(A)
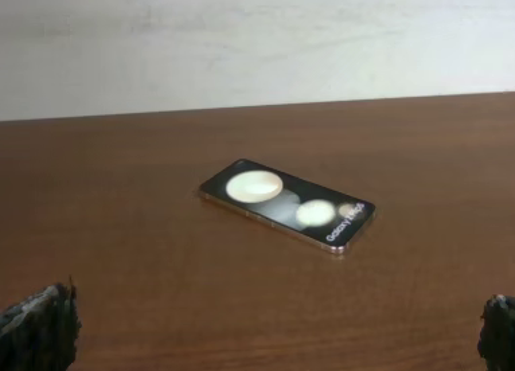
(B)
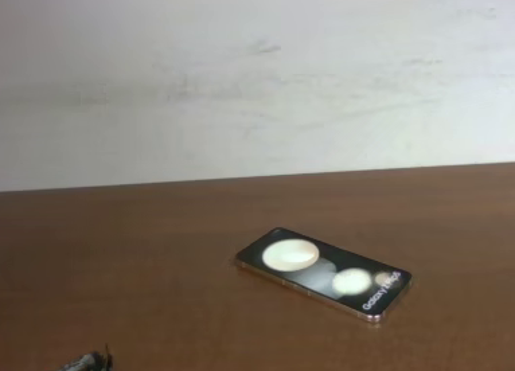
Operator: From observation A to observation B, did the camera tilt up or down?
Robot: up
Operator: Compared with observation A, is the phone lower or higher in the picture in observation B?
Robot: lower
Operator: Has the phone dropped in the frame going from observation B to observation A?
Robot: no
